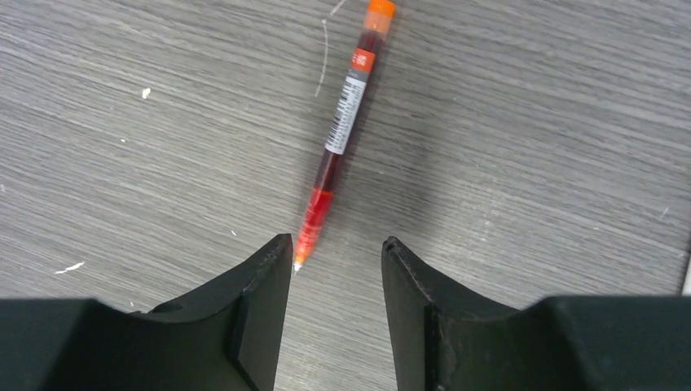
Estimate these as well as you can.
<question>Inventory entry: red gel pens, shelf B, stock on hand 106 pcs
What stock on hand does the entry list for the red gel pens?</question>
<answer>106 pcs</answer>
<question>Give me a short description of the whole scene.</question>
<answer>A slim red and orange object that looks like a pen, with a pale printed label, lies on a grey wood-grain surface. Two dark gripper fingers reach in from the bottom of the photo, near its pointed end. The surface has some light scuffs and specks, and a sliver of something white shows at the right edge.</answer>
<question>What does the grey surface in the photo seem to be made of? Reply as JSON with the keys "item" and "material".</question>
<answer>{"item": "grey surface", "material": "wood or wood-look laminate"}</answer>
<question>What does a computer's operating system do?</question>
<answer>It manages the computer's hardware and lets other programs run on it.</answer>
<question>i need the depth for the red pen at pixel <342, 131>
Give it in cm. A rough figure will do. Answer in a sentence.</question>
<answer>The estimated depth of the red pen at pixel <342, 131> from the camera is 14 cm.</answer>
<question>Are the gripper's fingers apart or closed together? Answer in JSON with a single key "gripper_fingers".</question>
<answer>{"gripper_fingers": "apart"}</answer>
